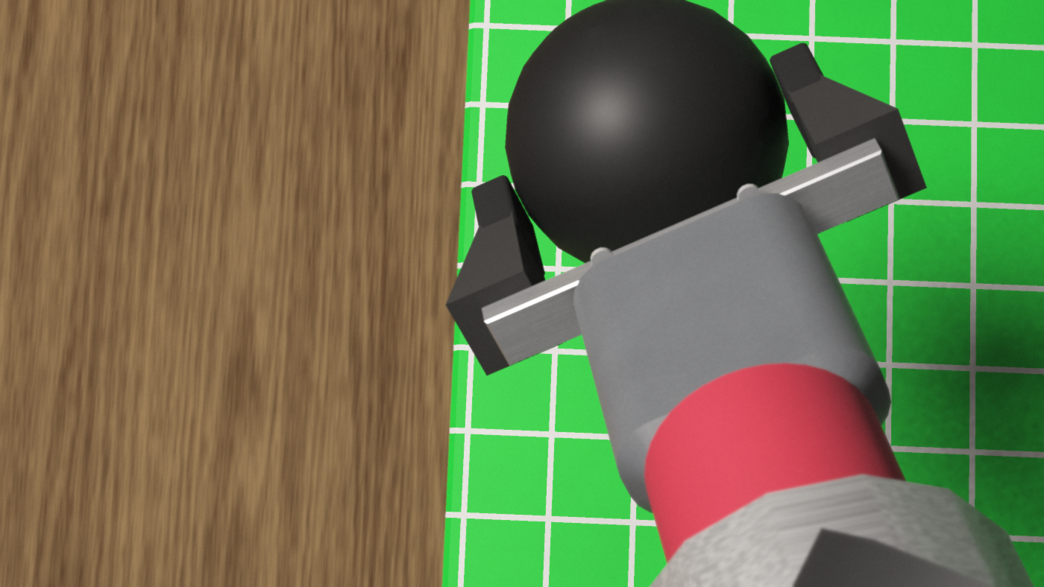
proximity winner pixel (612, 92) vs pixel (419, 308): Pixel (612, 92)
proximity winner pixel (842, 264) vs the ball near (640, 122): The ball near (640, 122)
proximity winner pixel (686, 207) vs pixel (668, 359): Pixel (668, 359)
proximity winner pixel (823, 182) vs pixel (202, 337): Pixel (823, 182)
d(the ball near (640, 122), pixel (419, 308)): 99 cm
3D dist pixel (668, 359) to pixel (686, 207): 7 cm
